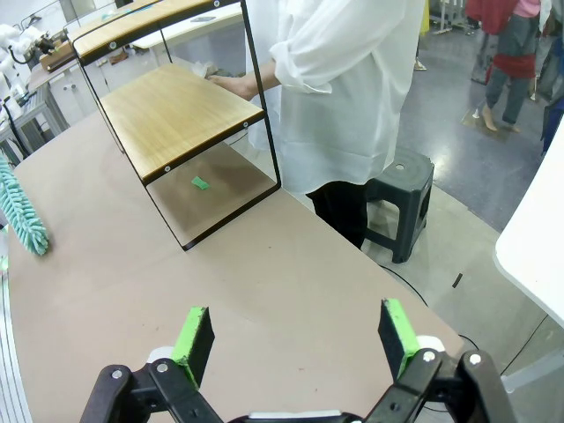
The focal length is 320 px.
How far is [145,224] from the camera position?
560 mm

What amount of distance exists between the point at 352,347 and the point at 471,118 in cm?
221.5

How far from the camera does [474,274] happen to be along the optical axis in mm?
1224

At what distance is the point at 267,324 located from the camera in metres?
0.410

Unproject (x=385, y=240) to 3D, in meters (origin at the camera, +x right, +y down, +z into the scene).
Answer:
(0.446, 0.090, 1.324)

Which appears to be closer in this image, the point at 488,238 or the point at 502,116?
the point at 488,238

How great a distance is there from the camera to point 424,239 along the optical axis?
139.5cm

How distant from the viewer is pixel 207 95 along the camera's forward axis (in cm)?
51.2

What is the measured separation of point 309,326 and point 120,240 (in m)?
0.383

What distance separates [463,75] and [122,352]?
10.267 ft

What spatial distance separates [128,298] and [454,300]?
1.219 m

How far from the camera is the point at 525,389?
0.843m

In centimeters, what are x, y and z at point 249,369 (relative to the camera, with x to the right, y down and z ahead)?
(-4.2, 19.1, 37.3)

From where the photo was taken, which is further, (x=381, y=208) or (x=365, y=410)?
(x=381, y=208)

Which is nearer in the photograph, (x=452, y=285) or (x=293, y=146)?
(x=293, y=146)

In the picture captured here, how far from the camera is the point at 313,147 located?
0.665 m

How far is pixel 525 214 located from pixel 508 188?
4.487ft

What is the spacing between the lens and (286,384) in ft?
1.164

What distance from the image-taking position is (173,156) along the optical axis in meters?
0.408

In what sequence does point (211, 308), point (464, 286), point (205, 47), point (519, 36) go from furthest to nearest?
point (205, 47) → point (519, 36) → point (464, 286) → point (211, 308)

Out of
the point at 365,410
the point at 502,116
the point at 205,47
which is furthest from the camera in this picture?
the point at 205,47

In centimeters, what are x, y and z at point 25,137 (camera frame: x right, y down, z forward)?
(-178.7, -56.7, 164.9)

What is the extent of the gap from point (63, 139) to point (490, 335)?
1.753 metres
